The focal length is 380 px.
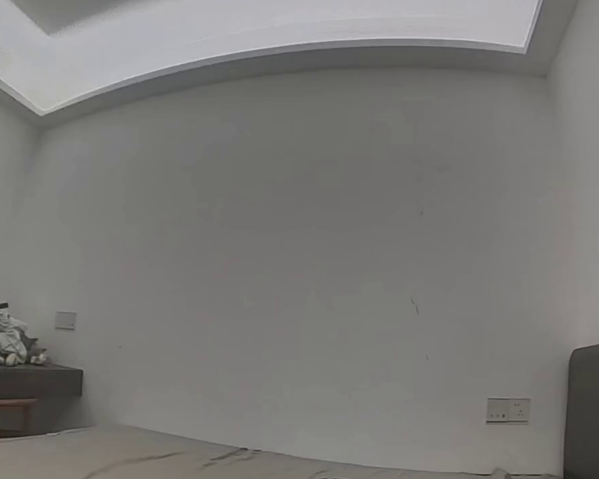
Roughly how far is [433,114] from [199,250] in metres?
1.248

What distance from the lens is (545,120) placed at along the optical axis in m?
1.546

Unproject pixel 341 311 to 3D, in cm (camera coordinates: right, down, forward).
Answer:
(16.4, 28.4, 149.0)

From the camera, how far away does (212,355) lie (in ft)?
5.139

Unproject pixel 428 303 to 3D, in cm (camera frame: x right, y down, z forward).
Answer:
(50.0, 23.8, 141.6)

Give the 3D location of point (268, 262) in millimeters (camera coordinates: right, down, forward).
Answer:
(-135, 96, 1638)

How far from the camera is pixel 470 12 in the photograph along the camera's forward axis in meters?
1.558

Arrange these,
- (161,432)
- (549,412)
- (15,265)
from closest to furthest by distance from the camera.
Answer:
1. (549,412)
2. (161,432)
3. (15,265)

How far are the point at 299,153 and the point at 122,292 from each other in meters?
1.093

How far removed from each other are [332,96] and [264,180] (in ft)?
1.799

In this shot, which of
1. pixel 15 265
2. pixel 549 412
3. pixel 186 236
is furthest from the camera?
pixel 15 265

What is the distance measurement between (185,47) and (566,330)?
2.362m

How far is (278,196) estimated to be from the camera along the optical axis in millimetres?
1730

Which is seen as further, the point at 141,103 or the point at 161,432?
the point at 141,103

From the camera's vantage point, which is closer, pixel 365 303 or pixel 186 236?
pixel 365 303

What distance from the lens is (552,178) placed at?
4.752ft

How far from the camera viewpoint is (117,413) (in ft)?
5.250

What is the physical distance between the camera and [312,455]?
4.362 ft

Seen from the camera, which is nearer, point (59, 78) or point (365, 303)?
point (365, 303)

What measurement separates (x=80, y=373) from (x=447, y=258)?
73.02 inches

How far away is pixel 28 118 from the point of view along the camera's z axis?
7.524 ft

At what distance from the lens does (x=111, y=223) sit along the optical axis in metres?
1.951

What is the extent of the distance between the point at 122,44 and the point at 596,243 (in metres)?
2.579
